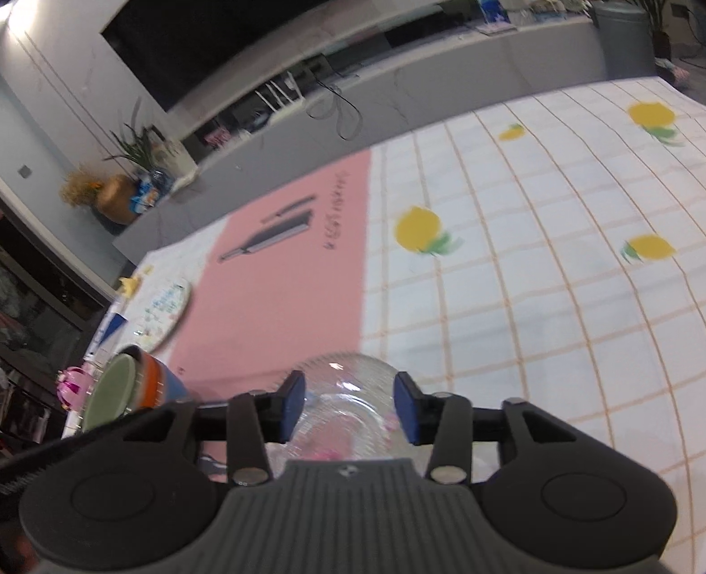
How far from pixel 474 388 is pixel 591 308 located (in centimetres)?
9.8

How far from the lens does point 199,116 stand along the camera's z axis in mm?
1553

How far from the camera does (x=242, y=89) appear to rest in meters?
1.444

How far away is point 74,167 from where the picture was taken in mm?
1722

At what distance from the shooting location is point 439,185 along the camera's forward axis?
1.133 ft

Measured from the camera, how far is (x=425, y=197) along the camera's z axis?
343 millimetres

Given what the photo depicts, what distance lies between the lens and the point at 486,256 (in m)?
0.258

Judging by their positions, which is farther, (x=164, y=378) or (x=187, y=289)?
(x=187, y=289)

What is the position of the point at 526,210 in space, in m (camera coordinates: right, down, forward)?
(0.153, -0.069, 0.266)

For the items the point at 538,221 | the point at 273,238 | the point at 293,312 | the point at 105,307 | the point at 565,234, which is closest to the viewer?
the point at 565,234

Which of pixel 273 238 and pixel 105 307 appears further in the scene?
pixel 105 307

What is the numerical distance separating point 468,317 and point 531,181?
162mm

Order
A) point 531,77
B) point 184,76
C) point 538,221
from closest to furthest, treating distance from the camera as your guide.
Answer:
point 538,221 → point 531,77 → point 184,76

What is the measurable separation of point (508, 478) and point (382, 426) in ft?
0.528

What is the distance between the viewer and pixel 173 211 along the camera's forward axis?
1755 millimetres

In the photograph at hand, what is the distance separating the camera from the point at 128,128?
1531mm

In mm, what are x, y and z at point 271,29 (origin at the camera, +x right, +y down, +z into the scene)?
(-354, -1133, 1133)

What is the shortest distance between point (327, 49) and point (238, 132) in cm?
65.9

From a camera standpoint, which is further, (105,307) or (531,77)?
(105,307)

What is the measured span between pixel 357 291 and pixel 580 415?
0.211 meters

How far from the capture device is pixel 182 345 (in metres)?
0.398

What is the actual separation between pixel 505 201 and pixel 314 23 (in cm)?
147.3

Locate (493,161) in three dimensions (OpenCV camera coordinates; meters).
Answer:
(0.153, -0.137, 0.327)
